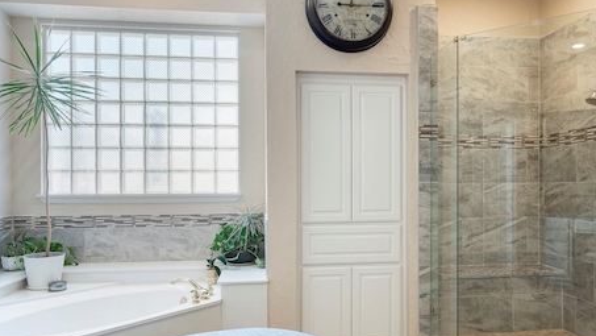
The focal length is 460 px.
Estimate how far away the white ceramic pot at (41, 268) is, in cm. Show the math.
Edges: (24, 267), (64, 267)
Real span ≈ 26.9 cm
Span in the image = 64 − 24 = 40 px
Distance = focal length × real span / span in the image = 460 × 26.9 / 40 = 309.4 cm
